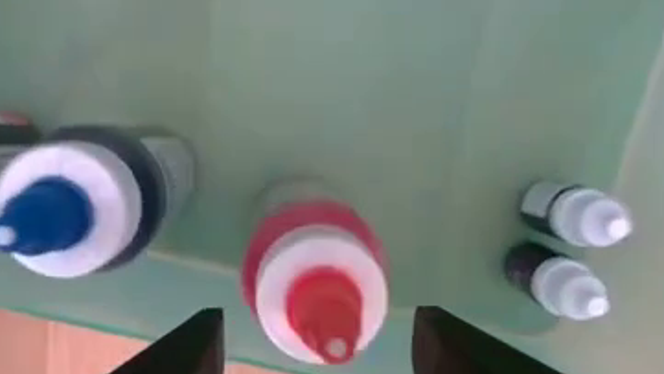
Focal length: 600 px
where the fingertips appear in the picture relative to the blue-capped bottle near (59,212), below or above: below
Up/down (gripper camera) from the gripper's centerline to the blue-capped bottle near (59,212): up
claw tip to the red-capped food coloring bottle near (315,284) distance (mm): 11
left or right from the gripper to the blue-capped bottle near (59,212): left
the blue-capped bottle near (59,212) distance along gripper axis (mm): 6
